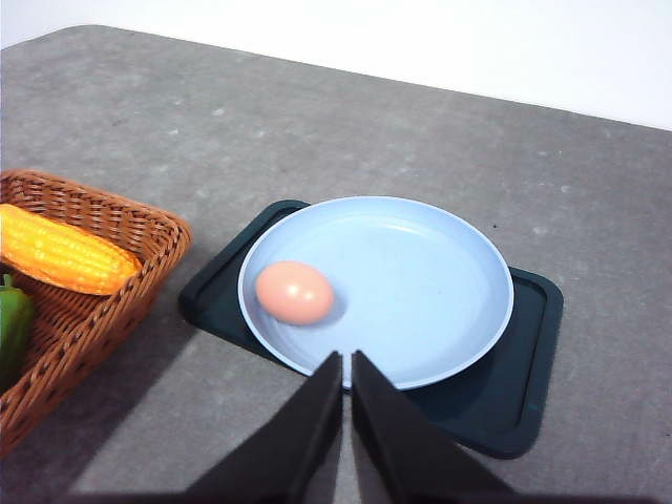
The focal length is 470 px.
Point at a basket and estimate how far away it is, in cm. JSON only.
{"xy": [148, 230], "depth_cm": 35.3}
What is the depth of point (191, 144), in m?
0.550
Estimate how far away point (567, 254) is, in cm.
42.3
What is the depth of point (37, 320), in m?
0.334
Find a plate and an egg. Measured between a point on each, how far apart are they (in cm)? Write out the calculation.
Plate: at (421, 282), depth ≈ 37.4 cm
Egg: at (295, 293), depth ≈ 31.8 cm
Offset in the image plane ≈ 9.4 cm
Depth offset = 37.4 - 31.8 = 5.6 cm
Distance = sqrt(offset in the image plane^2 + depth offset^2) = sqrt(9.4^2 + 5.6^2) = 10.9 cm
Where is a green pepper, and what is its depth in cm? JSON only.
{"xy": [17, 310], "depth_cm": 30.3}
